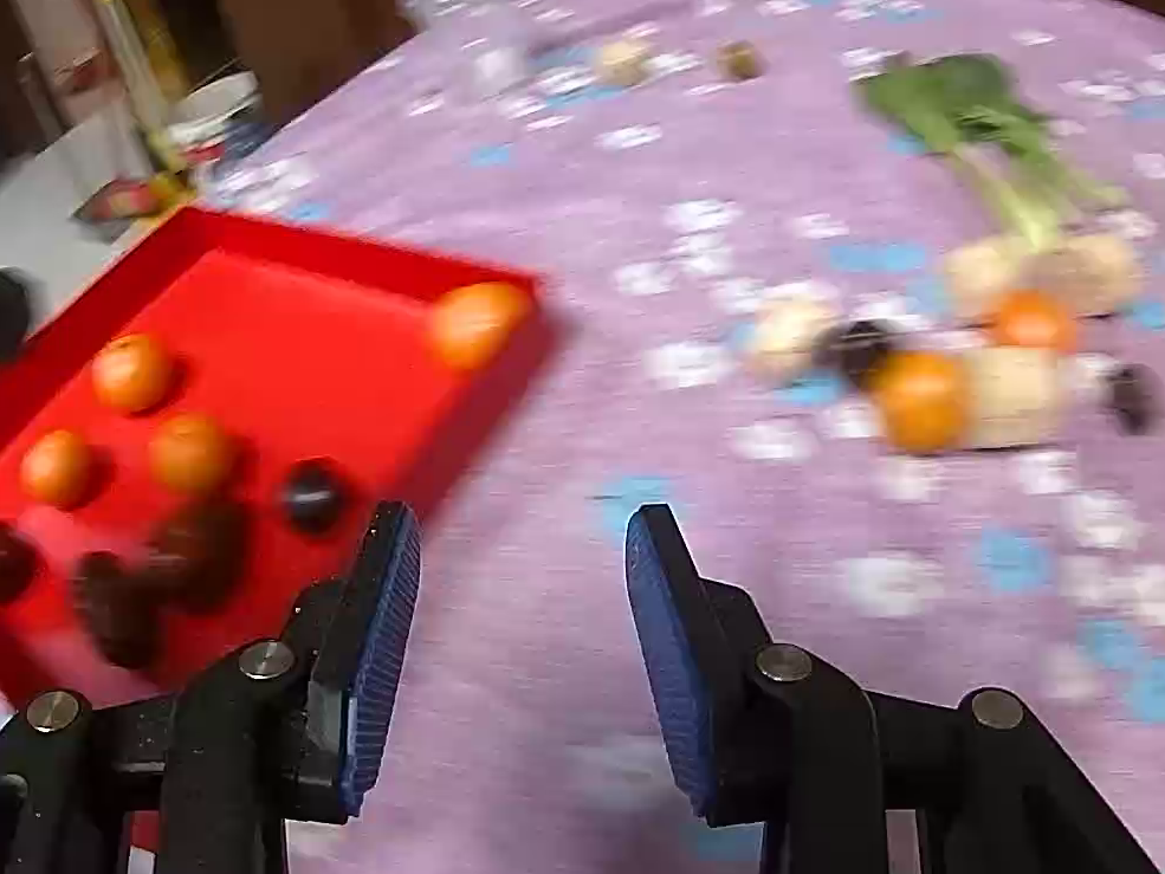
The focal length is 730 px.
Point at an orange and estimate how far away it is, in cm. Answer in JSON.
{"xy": [471, 321], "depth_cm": 25.7}
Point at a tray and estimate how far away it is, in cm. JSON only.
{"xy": [293, 336], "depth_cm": 31.7}
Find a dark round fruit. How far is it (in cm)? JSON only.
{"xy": [314, 491], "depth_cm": 22.6}
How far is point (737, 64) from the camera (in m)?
0.415
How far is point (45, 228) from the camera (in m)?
2.325
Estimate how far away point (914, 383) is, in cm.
20.2
